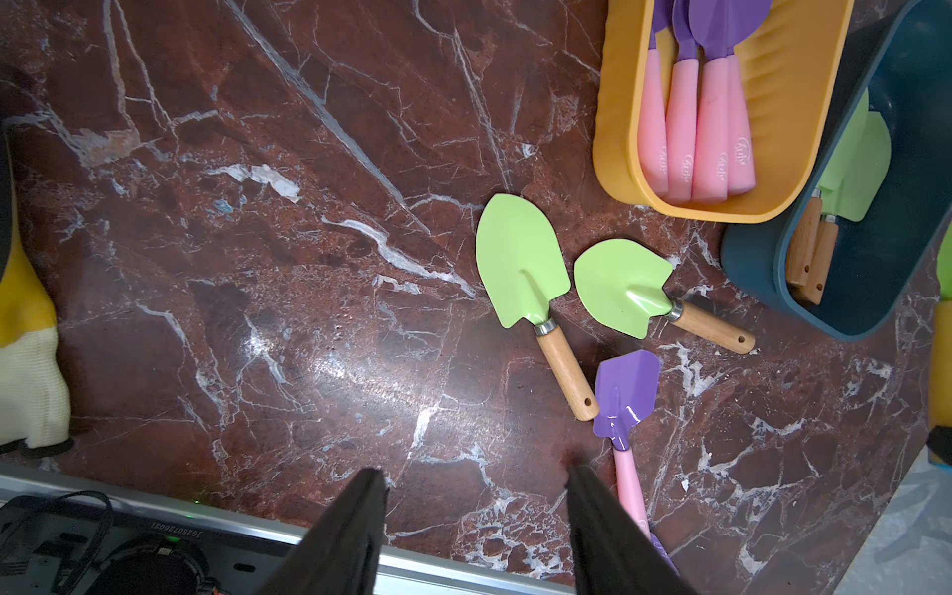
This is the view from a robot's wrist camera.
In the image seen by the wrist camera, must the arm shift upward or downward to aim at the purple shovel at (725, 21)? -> Up.
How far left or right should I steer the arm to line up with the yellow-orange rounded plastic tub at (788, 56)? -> Right 24.6 cm.
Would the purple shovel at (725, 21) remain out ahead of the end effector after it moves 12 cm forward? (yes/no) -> Yes.
